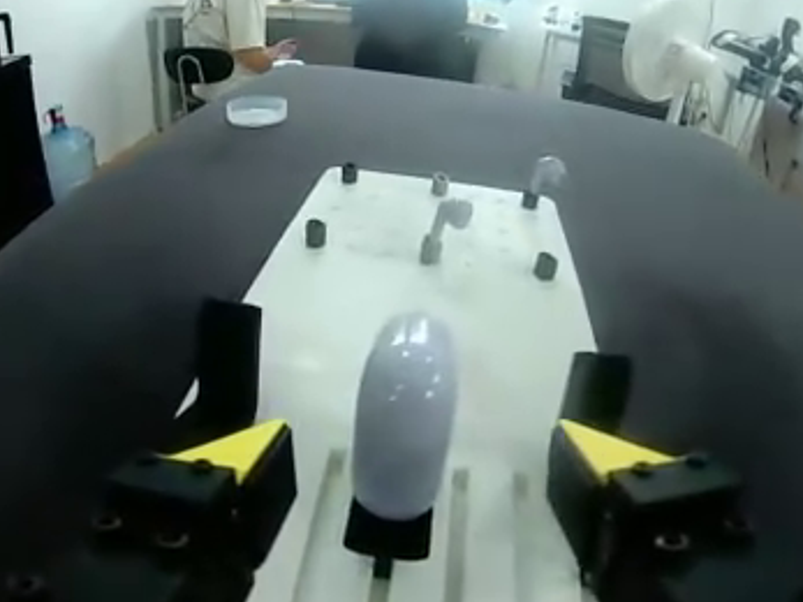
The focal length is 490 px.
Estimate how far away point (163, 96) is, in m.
2.257
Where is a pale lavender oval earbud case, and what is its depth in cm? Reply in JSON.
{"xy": [403, 415], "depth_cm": 10.2}
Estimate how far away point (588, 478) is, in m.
0.084
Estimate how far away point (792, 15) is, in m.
2.084
